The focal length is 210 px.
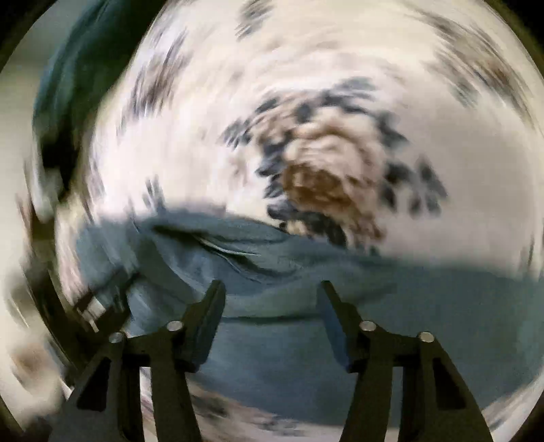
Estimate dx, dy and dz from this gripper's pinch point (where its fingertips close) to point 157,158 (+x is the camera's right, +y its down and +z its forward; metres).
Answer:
(-0.093, -0.089, 0.000)

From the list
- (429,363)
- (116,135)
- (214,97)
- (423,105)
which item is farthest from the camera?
(116,135)

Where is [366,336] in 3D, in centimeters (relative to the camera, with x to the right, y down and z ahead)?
(3.2, 4.0, 6.8)

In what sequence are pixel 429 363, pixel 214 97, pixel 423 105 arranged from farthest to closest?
pixel 214 97
pixel 423 105
pixel 429 363

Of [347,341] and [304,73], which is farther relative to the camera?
[304,73]

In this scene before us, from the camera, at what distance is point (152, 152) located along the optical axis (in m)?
0.13

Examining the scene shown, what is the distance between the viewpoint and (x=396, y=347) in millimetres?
62

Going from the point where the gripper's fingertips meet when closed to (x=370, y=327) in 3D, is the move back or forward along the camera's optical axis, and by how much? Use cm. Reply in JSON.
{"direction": "back", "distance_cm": 5.7}

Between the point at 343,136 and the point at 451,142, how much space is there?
2.19 inches

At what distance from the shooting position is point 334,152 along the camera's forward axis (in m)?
0.09

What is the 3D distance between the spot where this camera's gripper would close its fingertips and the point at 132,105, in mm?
230

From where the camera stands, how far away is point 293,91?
3.73 inches

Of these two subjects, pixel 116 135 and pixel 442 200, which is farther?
pixel 116 135

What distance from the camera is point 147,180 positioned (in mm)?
134

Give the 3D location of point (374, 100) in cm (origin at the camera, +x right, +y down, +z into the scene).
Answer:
(4.6, -6.4, 8.2)

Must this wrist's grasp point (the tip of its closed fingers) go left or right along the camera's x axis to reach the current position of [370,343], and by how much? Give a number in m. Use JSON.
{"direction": "right", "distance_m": 0.031}

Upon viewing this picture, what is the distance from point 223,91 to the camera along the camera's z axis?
11.1cm

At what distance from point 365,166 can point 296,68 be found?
0.229 feet

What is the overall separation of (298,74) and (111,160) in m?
0.20

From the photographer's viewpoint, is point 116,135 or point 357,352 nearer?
point 357,352

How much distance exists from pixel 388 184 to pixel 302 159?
42mm

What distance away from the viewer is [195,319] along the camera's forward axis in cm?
7.8

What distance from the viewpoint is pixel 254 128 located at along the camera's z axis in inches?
4.04

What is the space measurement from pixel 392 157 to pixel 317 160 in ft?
0.12

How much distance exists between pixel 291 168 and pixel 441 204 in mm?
75

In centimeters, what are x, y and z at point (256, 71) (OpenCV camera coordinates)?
(-1.5, -9.8, 10.2)

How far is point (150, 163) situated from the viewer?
133mm
